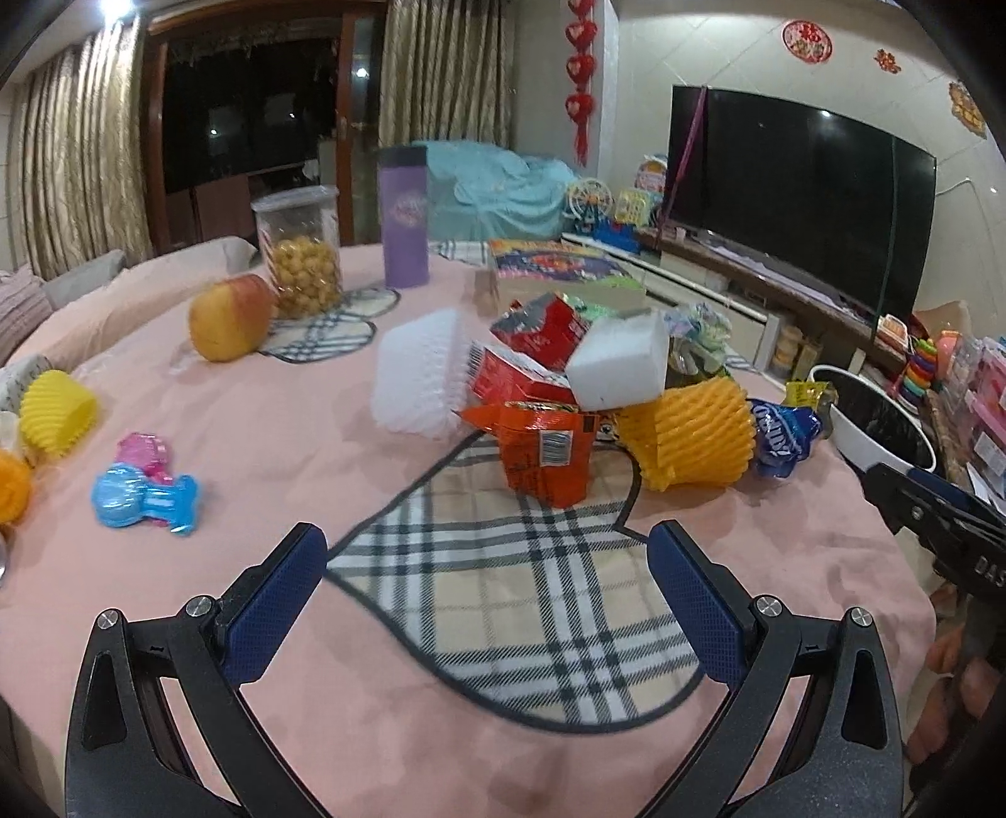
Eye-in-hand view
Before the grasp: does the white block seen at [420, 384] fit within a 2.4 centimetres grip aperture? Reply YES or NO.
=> NO
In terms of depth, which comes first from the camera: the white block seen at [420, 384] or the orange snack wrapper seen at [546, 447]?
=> The orange snack wrapper is the nearer one.
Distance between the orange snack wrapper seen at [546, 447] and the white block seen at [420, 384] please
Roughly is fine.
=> My estimate is 8 centimetres.
